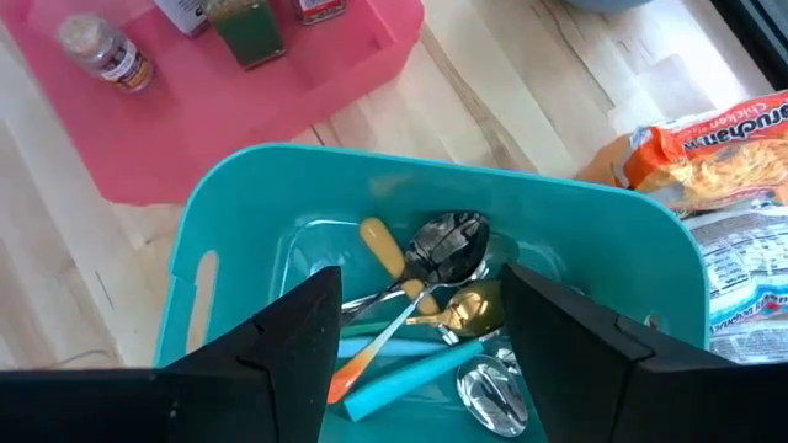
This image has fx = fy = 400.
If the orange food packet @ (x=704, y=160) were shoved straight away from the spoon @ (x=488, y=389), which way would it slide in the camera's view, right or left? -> right
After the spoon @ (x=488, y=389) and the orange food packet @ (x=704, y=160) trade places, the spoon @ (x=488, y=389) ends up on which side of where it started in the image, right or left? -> right
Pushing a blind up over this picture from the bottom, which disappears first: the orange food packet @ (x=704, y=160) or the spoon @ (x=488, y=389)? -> the spoon
